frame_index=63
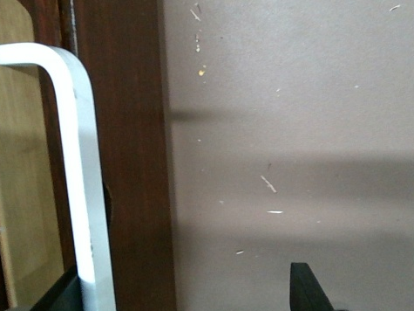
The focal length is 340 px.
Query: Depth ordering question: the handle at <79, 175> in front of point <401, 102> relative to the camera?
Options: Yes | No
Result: Yes
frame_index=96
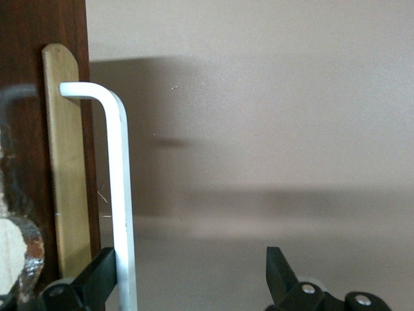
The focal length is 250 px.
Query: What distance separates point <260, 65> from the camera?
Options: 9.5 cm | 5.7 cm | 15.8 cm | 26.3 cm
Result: 26.3 cm
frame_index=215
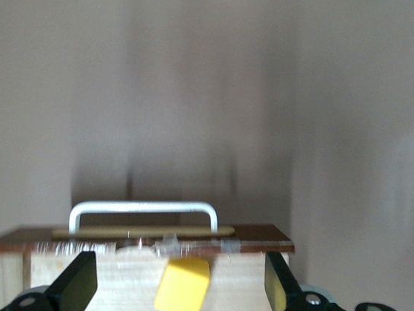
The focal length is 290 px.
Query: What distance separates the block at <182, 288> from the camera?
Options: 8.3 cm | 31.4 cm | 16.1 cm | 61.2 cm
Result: 31.4 cm
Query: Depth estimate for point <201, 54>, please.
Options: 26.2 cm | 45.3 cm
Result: 45.3 cm
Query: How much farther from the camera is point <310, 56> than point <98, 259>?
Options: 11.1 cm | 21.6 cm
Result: 11.1 cm
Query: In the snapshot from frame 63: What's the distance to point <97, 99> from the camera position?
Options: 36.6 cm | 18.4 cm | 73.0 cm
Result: 18.4 cm
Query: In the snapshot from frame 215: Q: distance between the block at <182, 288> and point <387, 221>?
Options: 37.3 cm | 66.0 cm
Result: 37.3 cm
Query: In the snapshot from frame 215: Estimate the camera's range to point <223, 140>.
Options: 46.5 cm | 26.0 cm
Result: 46.5 cm
